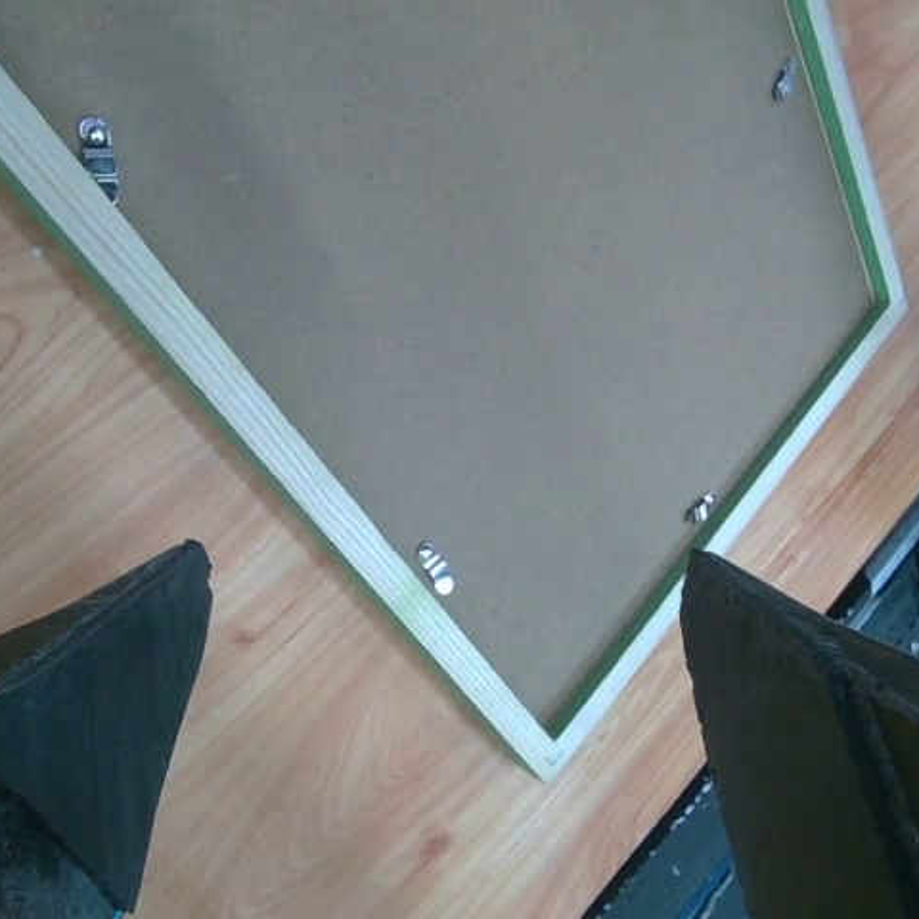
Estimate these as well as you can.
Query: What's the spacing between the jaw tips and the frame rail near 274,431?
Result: Close to 5.0 in.
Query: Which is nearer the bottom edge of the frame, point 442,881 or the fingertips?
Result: Point 442,881 is closer to the bottom edge than the fingertips.
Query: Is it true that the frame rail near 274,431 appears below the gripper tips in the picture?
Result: No.
